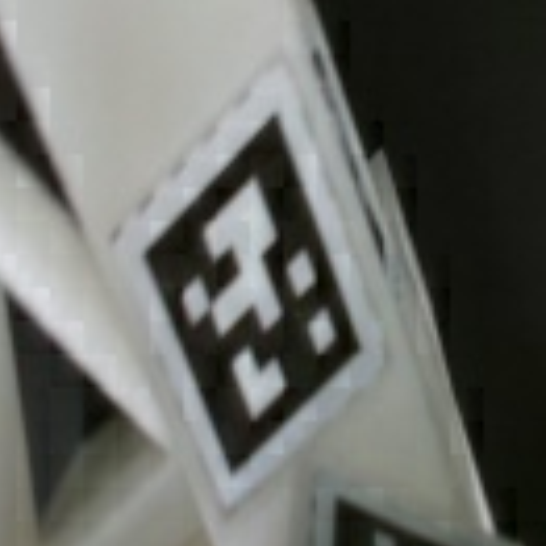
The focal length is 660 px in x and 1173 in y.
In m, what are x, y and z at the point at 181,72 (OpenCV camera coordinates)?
(-0.011, -0.013, 0.080)

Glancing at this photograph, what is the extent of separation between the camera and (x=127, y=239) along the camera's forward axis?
84 millimetres

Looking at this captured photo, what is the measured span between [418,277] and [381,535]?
0.335 ft

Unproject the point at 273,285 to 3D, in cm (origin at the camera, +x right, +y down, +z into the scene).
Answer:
(0.0, 0.1, 8.3)

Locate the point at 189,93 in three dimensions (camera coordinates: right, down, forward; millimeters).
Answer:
(-10, -12, 81)

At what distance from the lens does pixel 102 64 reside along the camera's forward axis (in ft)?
0.267

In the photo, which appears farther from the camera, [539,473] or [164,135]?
[539,473]

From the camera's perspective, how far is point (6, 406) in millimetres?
108

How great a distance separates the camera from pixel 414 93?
0.545ft

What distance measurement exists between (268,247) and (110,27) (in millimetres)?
23

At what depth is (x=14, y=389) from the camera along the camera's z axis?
111 mm

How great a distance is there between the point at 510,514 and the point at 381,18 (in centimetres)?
8.7

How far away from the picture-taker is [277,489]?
0.088 metres

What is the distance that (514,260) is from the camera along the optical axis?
6.64 inches

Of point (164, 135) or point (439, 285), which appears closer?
point (164, 135)

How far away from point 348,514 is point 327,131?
26 mm

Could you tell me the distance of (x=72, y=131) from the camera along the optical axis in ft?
0.273

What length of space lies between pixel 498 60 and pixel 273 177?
0.101 metres

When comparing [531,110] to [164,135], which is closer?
[164,135]

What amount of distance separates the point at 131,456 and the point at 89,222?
0.027 m

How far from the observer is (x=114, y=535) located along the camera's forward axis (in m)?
0.101
